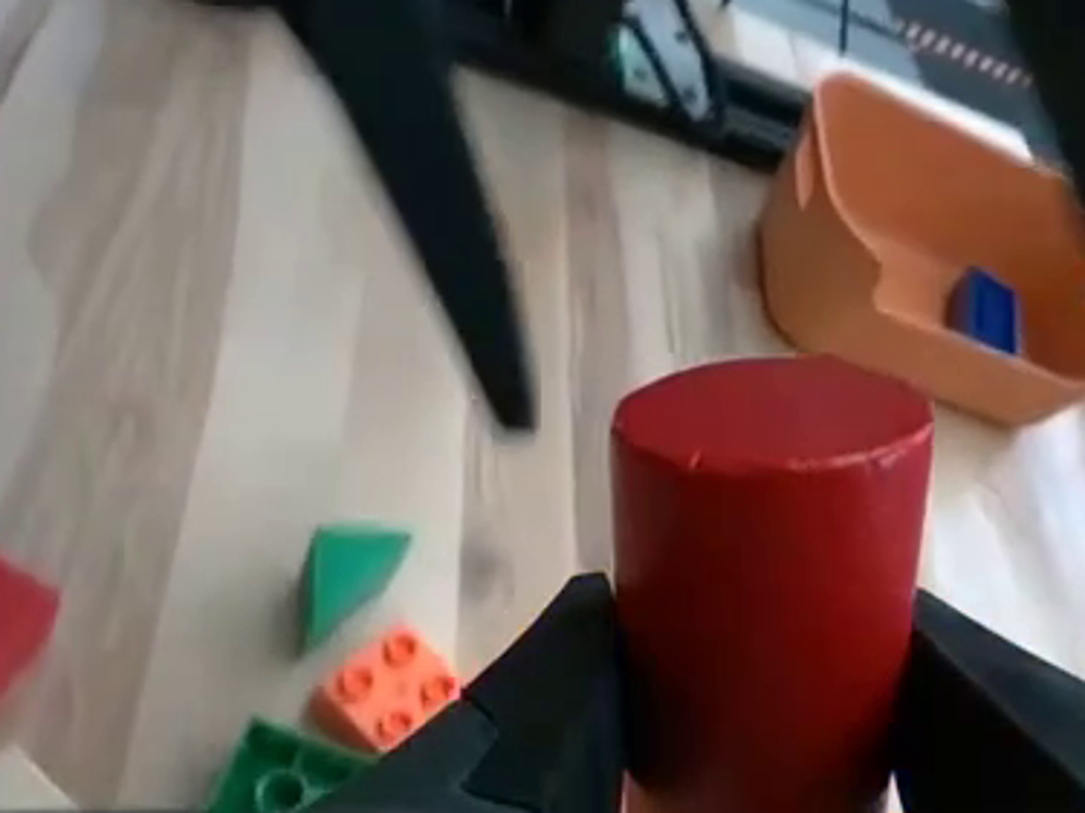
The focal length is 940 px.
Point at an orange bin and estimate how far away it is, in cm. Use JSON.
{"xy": [904, 206], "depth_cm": 54.1}
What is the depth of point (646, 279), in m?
0.450
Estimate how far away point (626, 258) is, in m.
0.451
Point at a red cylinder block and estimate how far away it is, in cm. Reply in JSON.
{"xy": [768, 447], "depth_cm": 7.6}
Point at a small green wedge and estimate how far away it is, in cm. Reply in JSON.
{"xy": [357, 554], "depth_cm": 27.3}
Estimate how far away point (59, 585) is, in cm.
25.9
